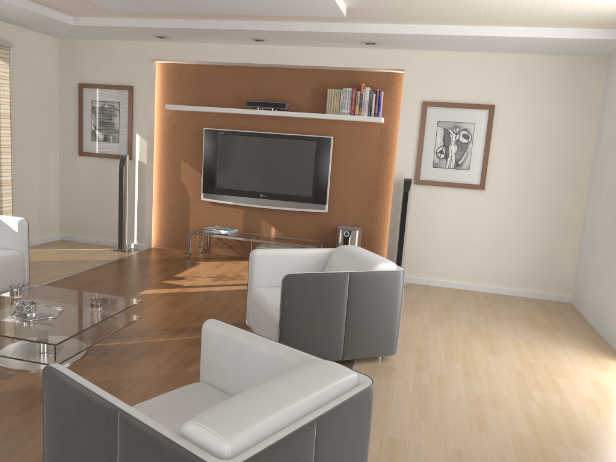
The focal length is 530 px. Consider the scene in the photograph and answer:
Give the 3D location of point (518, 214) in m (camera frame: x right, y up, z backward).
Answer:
(2.22, 0.17, -5.64)

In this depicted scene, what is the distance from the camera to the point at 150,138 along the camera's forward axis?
6.54 m

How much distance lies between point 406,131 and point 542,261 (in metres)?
2.01

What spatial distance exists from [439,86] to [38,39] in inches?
182

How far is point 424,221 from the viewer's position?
5.87m

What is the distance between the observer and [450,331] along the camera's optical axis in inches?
175

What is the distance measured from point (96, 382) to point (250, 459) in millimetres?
2074

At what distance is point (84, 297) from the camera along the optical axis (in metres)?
3.71

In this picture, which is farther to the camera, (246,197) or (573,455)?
(246,197)

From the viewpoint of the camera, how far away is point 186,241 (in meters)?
6.83

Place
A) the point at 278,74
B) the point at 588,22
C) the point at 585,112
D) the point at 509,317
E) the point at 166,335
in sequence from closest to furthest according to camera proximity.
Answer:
the point at 166,335, the point at 588,22, the point at 509,317, the point at 585,112, the point at 278,74

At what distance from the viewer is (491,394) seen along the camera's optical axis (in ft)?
10.9

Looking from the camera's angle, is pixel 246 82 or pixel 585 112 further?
pixel 246 82

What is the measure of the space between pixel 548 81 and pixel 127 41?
474cm

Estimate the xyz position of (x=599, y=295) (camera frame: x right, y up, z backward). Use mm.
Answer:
(2613, -574, -4783)

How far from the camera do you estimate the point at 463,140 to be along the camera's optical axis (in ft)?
18.5

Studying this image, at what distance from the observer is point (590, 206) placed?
5.32 metres

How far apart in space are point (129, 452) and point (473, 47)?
497cm

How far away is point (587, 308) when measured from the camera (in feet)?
16.7

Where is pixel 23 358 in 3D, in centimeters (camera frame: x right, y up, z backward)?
(-157, -71, -295)

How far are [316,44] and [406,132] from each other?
135cm

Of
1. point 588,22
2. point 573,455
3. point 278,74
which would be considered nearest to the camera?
point 573,455
